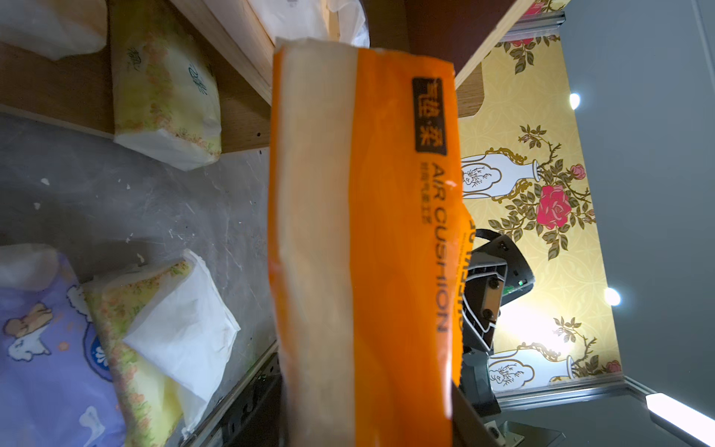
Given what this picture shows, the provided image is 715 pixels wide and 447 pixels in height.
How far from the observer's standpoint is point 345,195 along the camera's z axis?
6.8cm

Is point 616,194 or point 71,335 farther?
point 616,194

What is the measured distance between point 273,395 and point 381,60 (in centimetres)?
9.5

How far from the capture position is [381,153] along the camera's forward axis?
0.223ft

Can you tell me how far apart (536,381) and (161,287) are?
0.945 m

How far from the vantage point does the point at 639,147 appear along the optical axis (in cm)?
63.8

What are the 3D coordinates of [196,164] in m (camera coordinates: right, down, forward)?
(-0.181, -0.055, 0.277)

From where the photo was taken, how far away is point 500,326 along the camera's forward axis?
0.742m

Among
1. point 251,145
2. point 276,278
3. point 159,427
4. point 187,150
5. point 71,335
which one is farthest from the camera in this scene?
point 251,145

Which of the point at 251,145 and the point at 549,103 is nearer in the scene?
the point at 251,145

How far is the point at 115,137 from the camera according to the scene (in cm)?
20.9

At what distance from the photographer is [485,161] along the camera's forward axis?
0.777 meters

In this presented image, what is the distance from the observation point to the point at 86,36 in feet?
0.520

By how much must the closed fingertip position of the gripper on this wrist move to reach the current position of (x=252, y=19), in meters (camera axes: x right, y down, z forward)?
(-0.066, -0.164, 0.059)

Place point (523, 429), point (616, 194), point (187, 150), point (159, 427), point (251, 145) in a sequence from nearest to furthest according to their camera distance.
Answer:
point (159, 427)
point (187, 150)
point (251, 145)
point (523, 429)
point (616, 194)

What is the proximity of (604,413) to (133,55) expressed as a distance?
1224 mm

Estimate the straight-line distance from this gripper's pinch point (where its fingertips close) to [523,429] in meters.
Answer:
0.701

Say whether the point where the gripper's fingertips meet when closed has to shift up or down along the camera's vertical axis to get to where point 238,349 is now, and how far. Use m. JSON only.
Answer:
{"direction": "down", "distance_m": 0.153}

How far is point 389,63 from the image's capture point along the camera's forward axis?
0.070 meters

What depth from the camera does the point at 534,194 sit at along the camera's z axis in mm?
767

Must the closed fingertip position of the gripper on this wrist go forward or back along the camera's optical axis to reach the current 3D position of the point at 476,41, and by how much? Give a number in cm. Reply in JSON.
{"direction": "forward", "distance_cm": 6.7}

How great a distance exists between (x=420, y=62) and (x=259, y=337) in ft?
1.752

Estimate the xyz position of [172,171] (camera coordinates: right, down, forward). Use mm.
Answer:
(-230, -52, 308)

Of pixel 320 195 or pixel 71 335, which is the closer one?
pixel 320 195

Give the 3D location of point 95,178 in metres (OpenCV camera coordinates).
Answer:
(-0.227, -0.031, 0.214)

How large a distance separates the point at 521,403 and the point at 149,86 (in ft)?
3.333

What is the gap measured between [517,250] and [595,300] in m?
0.743
